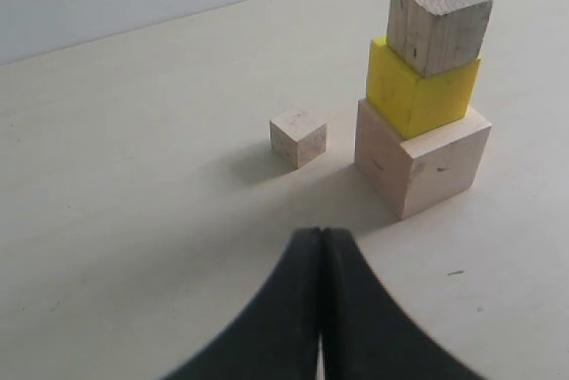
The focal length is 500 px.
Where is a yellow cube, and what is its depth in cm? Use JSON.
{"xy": [418, 104], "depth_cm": 36.7}
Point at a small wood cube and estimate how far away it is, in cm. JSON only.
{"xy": [299, 135], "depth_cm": 45.4}
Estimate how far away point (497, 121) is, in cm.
52.5
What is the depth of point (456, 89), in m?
0.378
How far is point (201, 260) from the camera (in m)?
0.407
